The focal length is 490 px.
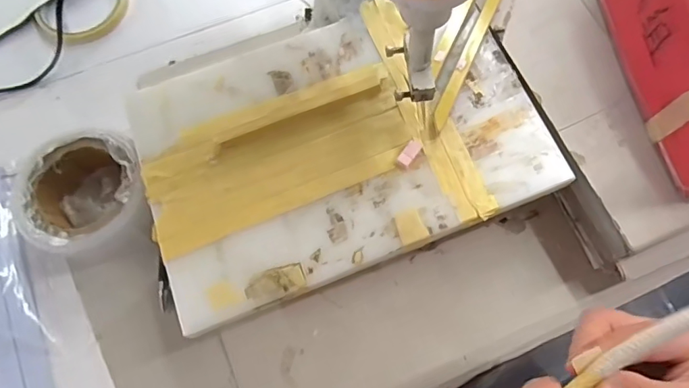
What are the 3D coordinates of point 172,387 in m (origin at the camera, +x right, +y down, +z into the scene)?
(-0.129, 0.147, 0.390)

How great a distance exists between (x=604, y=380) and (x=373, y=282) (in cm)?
20.5

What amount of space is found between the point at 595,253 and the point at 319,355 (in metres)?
0.233

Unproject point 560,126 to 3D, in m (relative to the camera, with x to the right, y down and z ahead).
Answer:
(0.167, -0.052, 0.368)

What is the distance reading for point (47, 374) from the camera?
399mm

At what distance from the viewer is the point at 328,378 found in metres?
0.384

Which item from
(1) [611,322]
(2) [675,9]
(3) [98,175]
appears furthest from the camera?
(3) [98,175]

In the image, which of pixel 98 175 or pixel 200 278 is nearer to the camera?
pixel 200 278

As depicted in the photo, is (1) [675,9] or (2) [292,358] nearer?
(1) [675,9]

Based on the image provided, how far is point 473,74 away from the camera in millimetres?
387

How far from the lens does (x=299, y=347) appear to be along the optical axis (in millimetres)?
391

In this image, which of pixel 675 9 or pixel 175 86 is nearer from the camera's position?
pixel 675 9

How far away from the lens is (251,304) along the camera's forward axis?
0.348 meters

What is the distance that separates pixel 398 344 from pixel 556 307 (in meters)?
0.129

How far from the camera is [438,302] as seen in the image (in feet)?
1.286

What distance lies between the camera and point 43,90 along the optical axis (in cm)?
47.9

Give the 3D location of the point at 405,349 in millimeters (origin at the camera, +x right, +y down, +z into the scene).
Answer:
(49, 122, 389)

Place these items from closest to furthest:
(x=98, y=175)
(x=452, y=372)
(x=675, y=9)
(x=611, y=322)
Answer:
1. (x=611, y=322)
2. (x=675, y=9)
3. (x=452, y=372)
4. (x=98, y=175)

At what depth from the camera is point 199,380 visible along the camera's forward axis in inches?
15.36

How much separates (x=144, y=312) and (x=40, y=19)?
30.5cm

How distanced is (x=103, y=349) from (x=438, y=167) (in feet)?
0.971

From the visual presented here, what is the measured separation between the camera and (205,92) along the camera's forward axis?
0.399 metres

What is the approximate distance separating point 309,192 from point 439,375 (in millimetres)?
173
